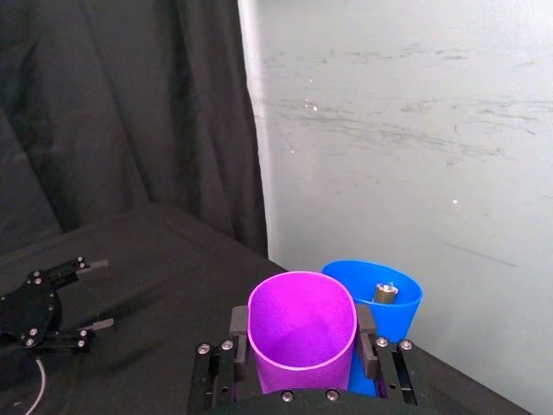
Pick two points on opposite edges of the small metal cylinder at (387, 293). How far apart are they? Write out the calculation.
True size ≈ 1.7 cm
Endpoints: (375, 292), (396, 295)
Size in the image = √((396 - 375)² + (295 - 292)²) = 21 px
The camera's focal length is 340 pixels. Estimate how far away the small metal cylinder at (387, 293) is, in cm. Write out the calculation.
Depth = focal length · true size / size in the image = 340 · 1.7 / 21 = 27.5 cm
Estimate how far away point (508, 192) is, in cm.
52.2
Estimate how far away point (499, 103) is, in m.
0.488
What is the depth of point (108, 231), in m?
0.718
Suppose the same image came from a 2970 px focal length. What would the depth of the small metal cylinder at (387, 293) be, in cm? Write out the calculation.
Depth = focal length · true size / size in the image = 2970 · 1.7 / 21 = 240.4 cm
